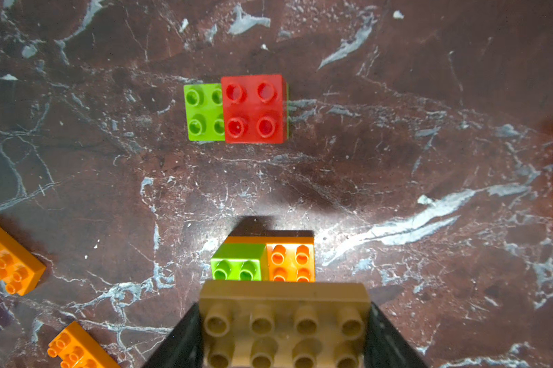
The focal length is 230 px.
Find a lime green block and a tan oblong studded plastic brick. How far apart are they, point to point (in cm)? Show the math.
Lime green block: pixel (204, 108), depth ≈ 14.2 cm
Tan oblong studded plastic brick: pixel (292, 325), depth ≈ 8.6 cm
Gap across the image ≈ 10.6 cm
Depth gap = 14.2 − 8.6 = 5.6 cm
Distance = √(gap across the image² + depth gap²) = √(10.6² + 5.6²) = 12.0 cm
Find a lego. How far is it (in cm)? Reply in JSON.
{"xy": [20, 281], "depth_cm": 19.9}
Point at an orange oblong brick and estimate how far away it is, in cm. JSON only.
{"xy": [84, 356], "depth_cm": 20.9}
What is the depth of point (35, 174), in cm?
18.3
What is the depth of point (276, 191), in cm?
15.8
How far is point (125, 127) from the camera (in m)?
0.163
